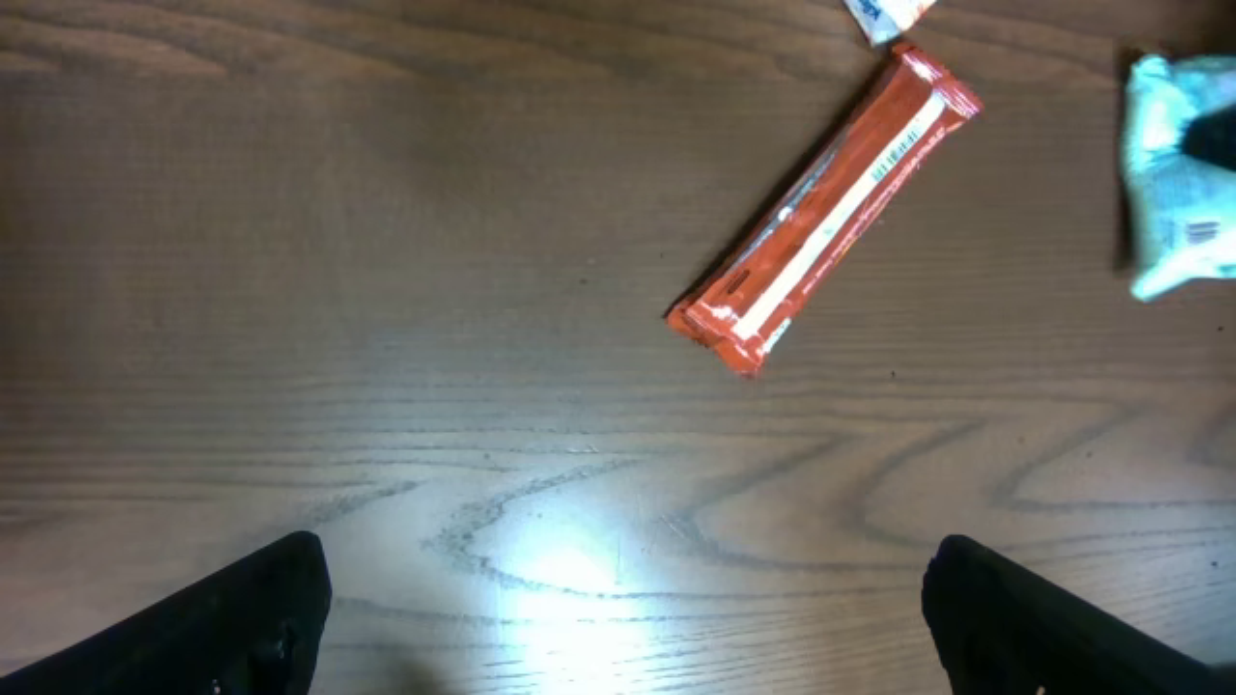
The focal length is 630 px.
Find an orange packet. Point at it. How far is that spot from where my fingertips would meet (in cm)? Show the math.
Where the fingertips would meet: at (615, 571), depth ≈ 9.5 cm
Orange packet: at (736, 315), depth ≈ 29.6 cm
Ahead = object depth − fingertip depth = 29.6 − 9.5 = 20.1 cm
Right of the fingertips ≈ 5.5 cm
Down from the fingertips ≈ -5.0 cm
Straight-line distance = √(ahead² + right² + down²) = √(20.1² + 5.5² + (-5.0)²) = 21.4 cm
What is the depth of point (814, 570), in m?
0.340
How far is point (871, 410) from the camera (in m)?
0.336
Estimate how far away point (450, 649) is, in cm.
30.2
